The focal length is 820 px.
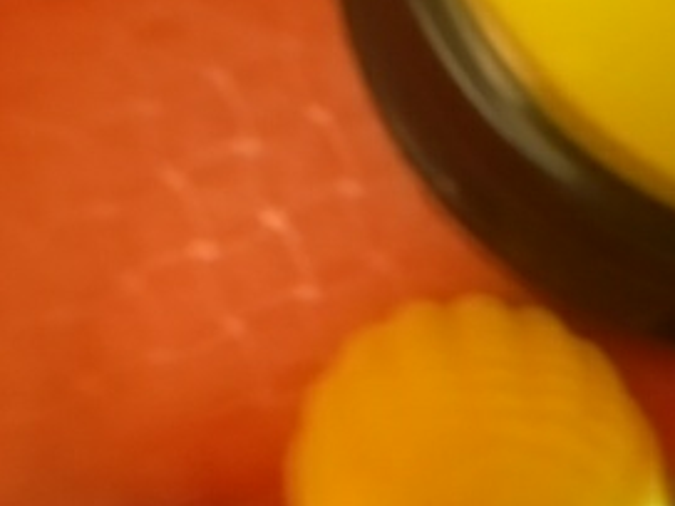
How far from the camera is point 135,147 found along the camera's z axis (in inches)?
3.54

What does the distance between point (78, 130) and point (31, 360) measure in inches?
0.98

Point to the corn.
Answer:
(475, 499)

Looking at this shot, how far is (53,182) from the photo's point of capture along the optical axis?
91 millimetres

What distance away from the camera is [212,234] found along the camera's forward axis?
8.8cm

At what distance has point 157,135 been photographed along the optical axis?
0.090 metres

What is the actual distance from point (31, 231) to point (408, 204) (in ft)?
0.132

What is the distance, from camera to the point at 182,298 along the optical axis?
0.290ft

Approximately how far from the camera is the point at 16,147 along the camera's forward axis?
92mm

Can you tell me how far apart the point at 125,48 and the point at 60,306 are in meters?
0.028

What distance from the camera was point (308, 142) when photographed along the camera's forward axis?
0.285 ft

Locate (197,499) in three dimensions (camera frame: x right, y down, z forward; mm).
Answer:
(-15, 26, 88)

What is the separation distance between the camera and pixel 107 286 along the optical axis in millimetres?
90

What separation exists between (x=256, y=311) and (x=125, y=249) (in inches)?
0.61

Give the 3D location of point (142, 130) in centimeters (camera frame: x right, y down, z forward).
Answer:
(-2.0, -1.3, 9.0)
